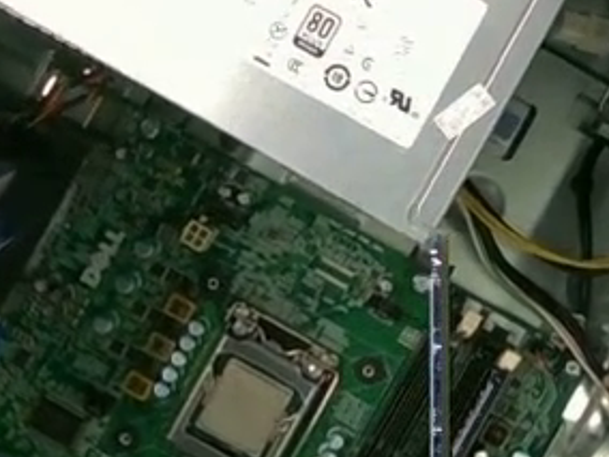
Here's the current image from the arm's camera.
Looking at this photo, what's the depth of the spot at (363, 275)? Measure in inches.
Around 14.1 inches.

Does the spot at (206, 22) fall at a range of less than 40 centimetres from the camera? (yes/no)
Yes.

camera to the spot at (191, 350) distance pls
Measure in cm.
Around 36.3 centimetres.

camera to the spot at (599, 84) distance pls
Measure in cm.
Around 35.8 centimetres.

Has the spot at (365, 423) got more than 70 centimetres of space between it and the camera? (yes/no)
No.

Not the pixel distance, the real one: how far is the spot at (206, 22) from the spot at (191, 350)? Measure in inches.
Around 7.0 inches.

